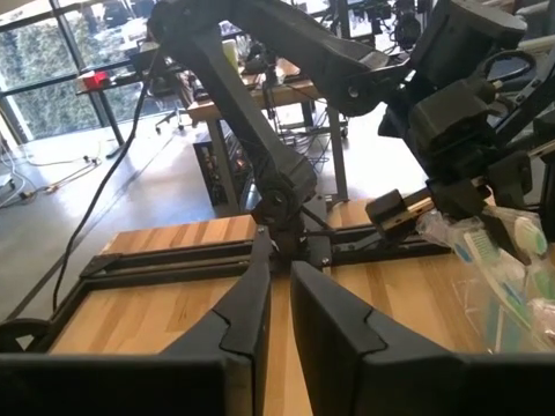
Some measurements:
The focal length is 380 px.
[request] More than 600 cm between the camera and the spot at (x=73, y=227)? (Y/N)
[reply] N
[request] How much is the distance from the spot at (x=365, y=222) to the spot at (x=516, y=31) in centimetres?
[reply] ~37.9 cm
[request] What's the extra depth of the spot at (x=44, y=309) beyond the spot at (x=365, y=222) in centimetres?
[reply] ~137.7 cm
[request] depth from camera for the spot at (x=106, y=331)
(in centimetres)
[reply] ~53.9 cm
